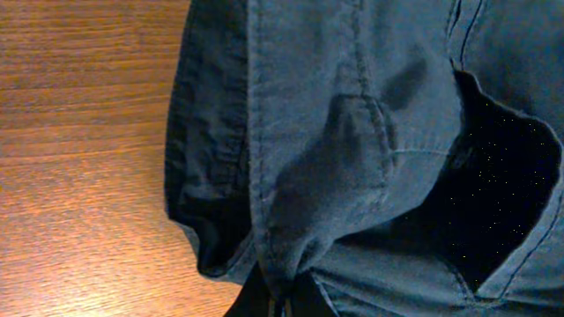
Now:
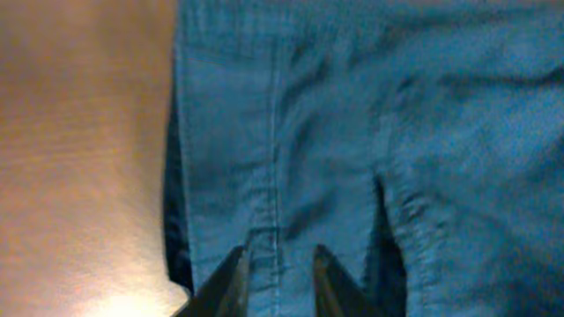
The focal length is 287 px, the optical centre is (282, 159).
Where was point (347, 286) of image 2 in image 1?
on the gripper
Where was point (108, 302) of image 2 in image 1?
out of view
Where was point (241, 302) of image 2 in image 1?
on the gripper
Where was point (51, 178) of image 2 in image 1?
out of view
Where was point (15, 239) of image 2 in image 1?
out of view
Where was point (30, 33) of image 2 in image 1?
out of view
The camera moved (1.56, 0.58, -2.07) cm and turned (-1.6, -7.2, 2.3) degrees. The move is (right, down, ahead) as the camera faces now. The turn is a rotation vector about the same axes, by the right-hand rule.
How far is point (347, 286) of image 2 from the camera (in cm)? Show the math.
Match in image 1: it moves with the camera, so can't triangulate
Depth by eye ≈ 6.6 cm
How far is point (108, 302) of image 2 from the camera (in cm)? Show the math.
Match in image 1: out of view, so can't triangulate
Depth by eye ≈ 18.3 cm
